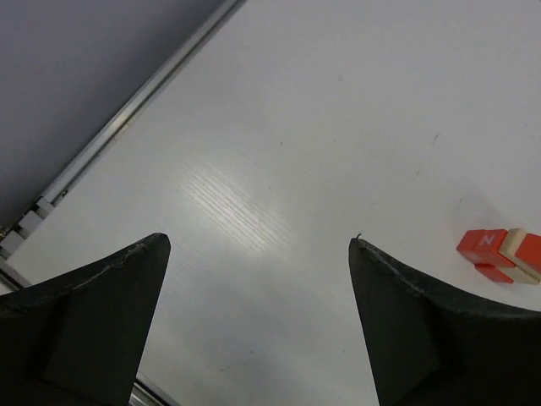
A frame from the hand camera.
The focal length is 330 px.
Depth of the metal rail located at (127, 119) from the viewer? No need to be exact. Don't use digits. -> three hundred ninety-one millimetres
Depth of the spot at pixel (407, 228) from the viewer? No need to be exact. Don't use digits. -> three hundred ninety-seven millimetres
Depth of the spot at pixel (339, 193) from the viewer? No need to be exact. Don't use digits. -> three hundred ninety-five millimetres
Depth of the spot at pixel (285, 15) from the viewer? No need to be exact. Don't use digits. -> four hundred twenty-one millimetres
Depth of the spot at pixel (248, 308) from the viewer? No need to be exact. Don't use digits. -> three hundred sixty-eight millimetres
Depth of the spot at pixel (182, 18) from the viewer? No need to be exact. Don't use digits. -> four hundred nineteen millimetres
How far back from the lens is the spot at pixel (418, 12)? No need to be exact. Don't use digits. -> four hundred thirty-nine millimetres
